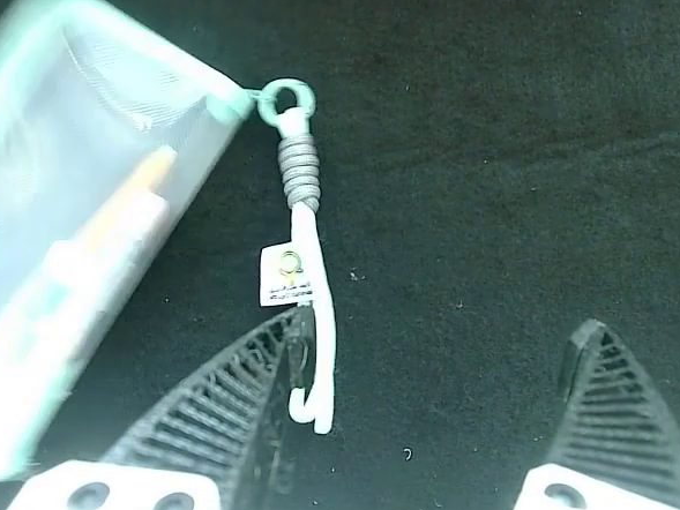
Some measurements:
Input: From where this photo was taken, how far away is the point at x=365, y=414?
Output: 0.246 meters
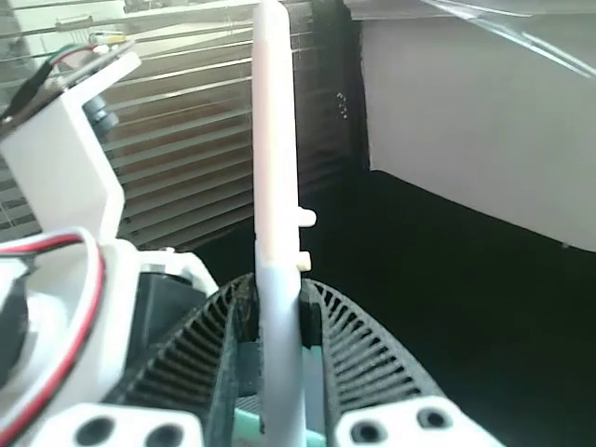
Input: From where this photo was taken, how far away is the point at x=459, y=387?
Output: 0.366 meters
